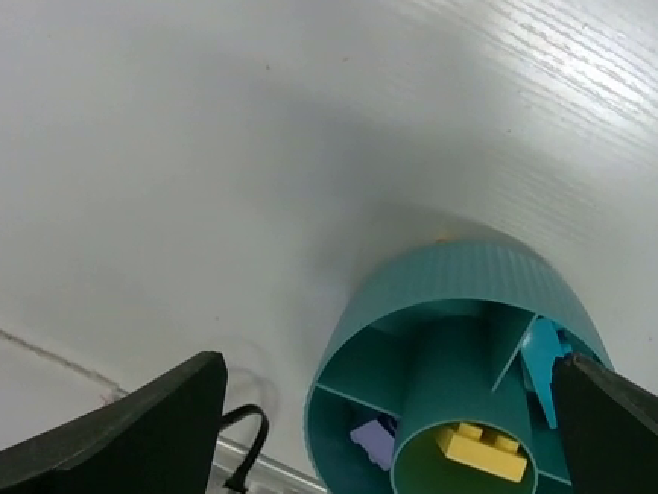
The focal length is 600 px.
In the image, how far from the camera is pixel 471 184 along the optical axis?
0.32 meters

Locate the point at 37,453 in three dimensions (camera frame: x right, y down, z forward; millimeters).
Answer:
(-42, 30, 89)

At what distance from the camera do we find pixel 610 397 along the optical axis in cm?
10.3

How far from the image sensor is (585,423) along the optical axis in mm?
117

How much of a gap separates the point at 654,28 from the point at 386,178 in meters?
0.15

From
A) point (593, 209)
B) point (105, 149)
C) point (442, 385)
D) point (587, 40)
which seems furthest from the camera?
point (105, 149)

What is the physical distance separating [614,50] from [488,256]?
11.8 centimetres

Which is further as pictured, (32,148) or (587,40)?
(32,148)

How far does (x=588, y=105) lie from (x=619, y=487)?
0.780 ft

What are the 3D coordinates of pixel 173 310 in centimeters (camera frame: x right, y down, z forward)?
(-9.5, 4.0, 38.4)

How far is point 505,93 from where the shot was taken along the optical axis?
29.8cm

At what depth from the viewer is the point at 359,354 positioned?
299 mm

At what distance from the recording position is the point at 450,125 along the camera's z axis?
309 mm

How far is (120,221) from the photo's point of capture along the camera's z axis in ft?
1.21

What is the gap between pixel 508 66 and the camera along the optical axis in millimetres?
294

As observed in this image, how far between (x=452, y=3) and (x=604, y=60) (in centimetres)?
7.9

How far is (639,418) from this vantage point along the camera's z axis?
0.09m

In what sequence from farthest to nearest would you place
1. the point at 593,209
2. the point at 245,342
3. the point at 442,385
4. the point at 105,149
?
1. the point at 245,342
2. the point at 105,149
3. the point at 593,209
4. the point at 442,385

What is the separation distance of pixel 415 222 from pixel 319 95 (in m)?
0.09

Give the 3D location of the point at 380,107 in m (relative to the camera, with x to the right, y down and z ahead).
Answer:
(0.027, -0.073, 0.314)

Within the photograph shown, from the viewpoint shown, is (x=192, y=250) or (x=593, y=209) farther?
(x=192, y=250)

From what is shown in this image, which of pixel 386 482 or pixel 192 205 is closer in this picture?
pixel 386 482

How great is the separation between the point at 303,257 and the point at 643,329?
7.94 inches
